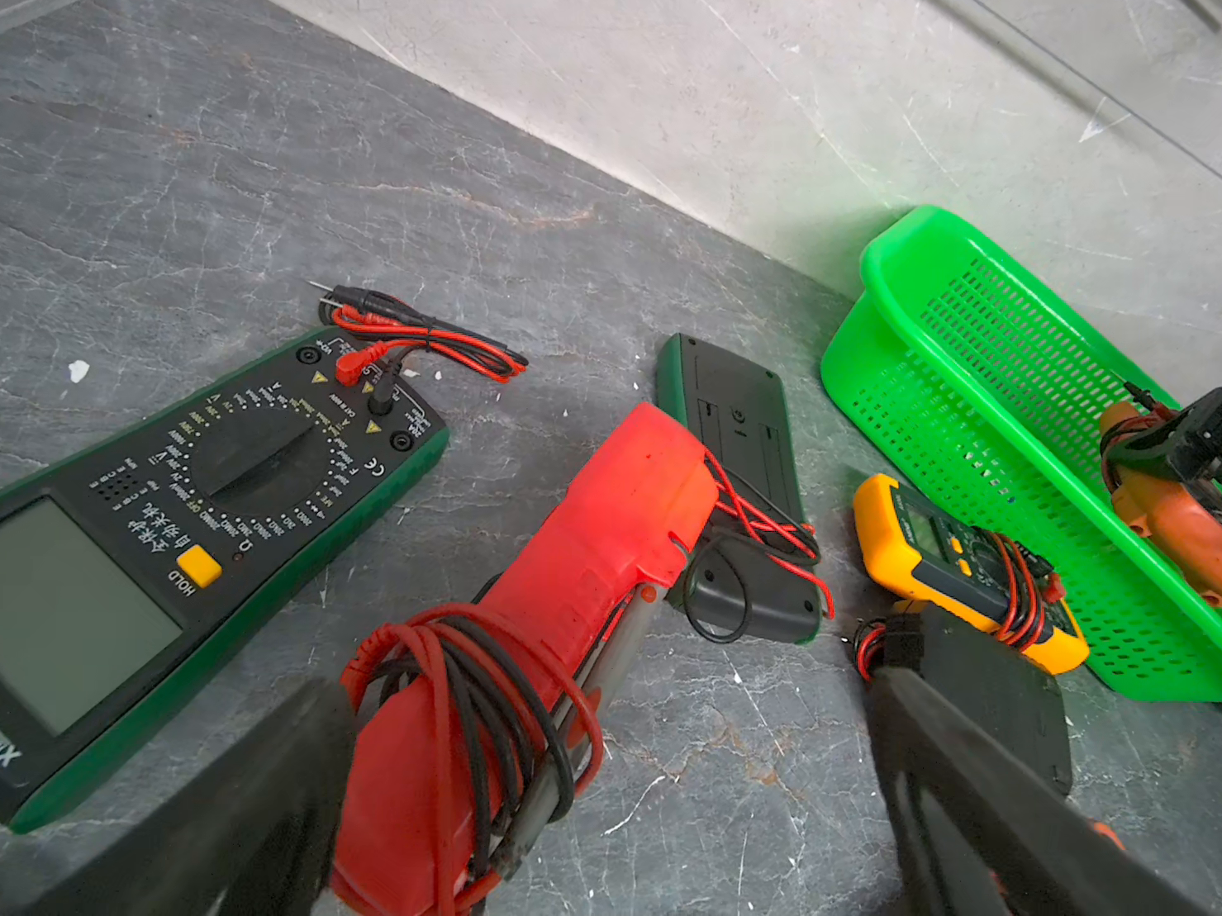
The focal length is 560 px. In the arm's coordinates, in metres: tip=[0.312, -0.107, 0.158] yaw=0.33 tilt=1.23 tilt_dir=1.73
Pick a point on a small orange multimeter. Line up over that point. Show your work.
Small orange multimeter: at (1192, 543)
Going straight down, the gripper lands at: (501, 780)
Error right in the image ~ 0.419 m
Error up in the image ~ 0.139 m
Image right, in the arm's axes = (cos(yaw), sin(yaw)) = (cos(0.33), sin(0.33)) = (0.946, 0.324)
Image up, in the arm's axes = (-sin(yaw), cos(yaw)) = (-0.324, 0.946)
Move = error right * image right + error up * image up = 0.419 * (0.946, 0.324) + 0.139 * (-0.324, 0.946) = (0.351, 0.267) m
Target = tip + move = (0.312, -0.107) + (0.351, 0.267) = (0.663, 0.160) m
Length of the move = sqrt(0.351**2 + 0.267**2) = 0.441 m
Lined up to begin with (within 0.02 m)? 0.441 >= 0.02, so no
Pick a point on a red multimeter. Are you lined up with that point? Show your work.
Red multimeter: at (575, 579)
Going straight down, the gripper lands at: (501, 780)
Error right in the image ~ 0.018 m
Error up in the image ~ 0.054 m
Image right, in the arm's axes = (cos(yaw), sin(yaw)) = (cos(0.33), sin(0.33)) = (0.946, 0.324)
Image up, in the arm's axes = (-sin(yaw), cos(yaw)) = (-0.324, 0.946)
Move = error right * image right + error up * image up = 0.018 * (0.946, 0.324) + 0.054 * (-0.324, 0.946) = (0.000, 0.057) m
Target = tip + move = (0.312, -0.107) + (0.000, 0.057) = (0.312, -0.050) m
Length of the move = sqrt(0.000**2 + 0.057**2) = 0.057 m
Lined up (within 0.02 m)? 0.057 >= 0.02, so no
